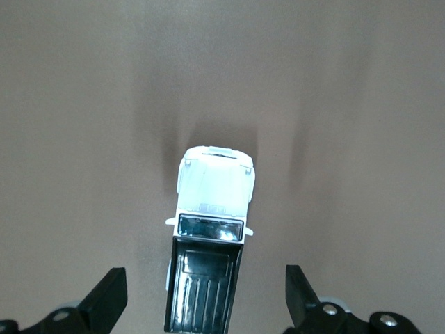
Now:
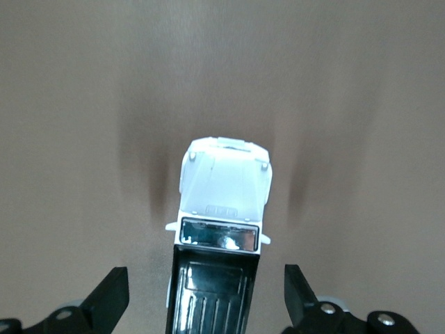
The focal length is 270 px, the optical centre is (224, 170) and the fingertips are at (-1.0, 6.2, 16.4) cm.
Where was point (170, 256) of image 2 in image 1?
[168, 247]
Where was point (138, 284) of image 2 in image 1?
[141, 271]
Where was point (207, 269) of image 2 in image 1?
[201, 256]
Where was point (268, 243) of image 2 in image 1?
[251, 234]
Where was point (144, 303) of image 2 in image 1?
[146, 287]
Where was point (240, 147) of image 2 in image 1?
[228, 154]
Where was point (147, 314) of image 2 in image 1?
[149, 298]
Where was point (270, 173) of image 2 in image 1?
[253, 176]
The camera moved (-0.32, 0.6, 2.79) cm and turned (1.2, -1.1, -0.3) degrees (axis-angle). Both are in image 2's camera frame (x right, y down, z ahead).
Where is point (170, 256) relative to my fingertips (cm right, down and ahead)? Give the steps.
Same point in image 1: (168, 247)
Lens distortion: small
Without the rotation = (168, 247) rotated by (-1.2, 1.1, 0.3) degrees = (173, 253)
Disparity in x = 173 - 170 = 3 px, too small to triangulate
Depth ≈ 18.6 cm
Right of the camera = (x - centre x) × depth / focal length = (170 - 224) × 18.6 / 270 = -3.7 cm
Down from the camera = (y - centre y) × depth / focal length = (256 - 170) × 18.6 / 270 = 5.9 cm
From the fingertips = (right, down, depth) - fingertips = (-3.7, 5.9, 18.6) - (-1.0, 6.2, 16.4) = (-2.7, -0.3, 2.2) cm
Between the fingers? no
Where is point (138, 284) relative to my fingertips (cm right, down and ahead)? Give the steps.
Same point in image 1: (141, 271)
Lens distortion: small
Without the rotation = (141, 271) rotated by (-1.2, 1.1, 0.3) degrees = (145, 276)
Disparity in y = 276 - 284 = -8 px, too small to triangulate
Depth ≈ 19.1 cm
Right of the camera = (x - centre x) × depth / focal length = (138 - 224) × 19.1 / 270 = -6.1 cm
Down from the camera = (y - centre y) × depth / focal length = (284 - 170) × 19.1 / 270 = 8.1 cm
From the fingertips = (right, down, depth) - fingertips = (-6.1, 8.1, 19.1) - (-1.0, 6.2, 16.4) = (-5.1, 1.9, 2.7) cm
Between the fingers? no
